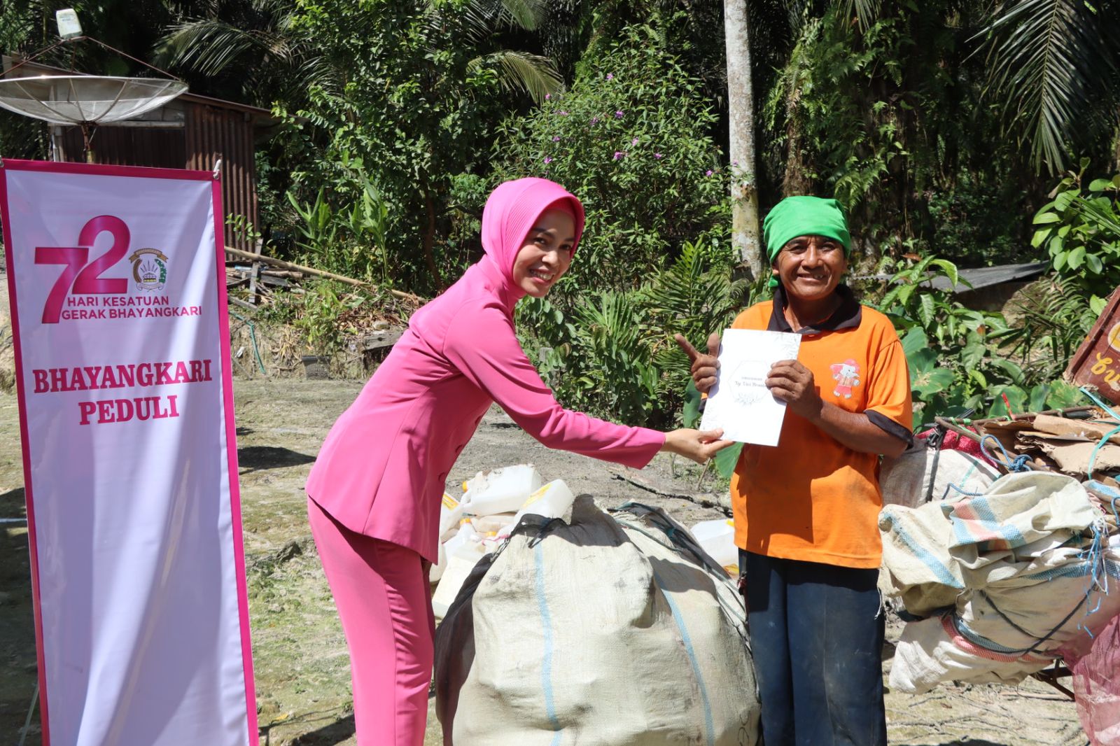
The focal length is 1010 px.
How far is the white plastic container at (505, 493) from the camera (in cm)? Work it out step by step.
Endpoints: (461, 497), (541, 485)
Real span ≈ 31.1 cm
Span in the image = √((541 − 461)² + (497 − 485)²) = 81 px
Depth = focal length × real span ÷ span in the image = 1010 × 31.1 ÷ 81 = 387.8 cm
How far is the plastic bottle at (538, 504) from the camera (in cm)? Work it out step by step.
Endpoints: (498, 536), (566, 484)
Real span ≈ 28.5 cm
Span in the image = √((566 − 498)² + (536 − 484)²) = 86 px
Depth = focal length × real span ÷ span in the image = 1010 × 28.5 ÷ 86 = 334.7 cm
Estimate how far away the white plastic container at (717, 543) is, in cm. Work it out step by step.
Endpoints: (732, 519), (732, 575)
Real span ≈ 20.8 cm
Span in the image = 575 − 519 = 56 px
Depth = focal length × real span ÷ span in the image = 1010 × 20.8 ÷ 56 = 375.1 cm
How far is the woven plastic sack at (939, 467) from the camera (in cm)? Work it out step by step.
Endpoints: (882, 497), (1000, 473)
Real span ≈ 27.2 cm
Span in the image = √((1000 − 882)² + (497 − 473)²) = 120 px
Depth = focal length × real span ÷ span in the image = 1010 × 27.2 ÷ 120 = 228.9 cm
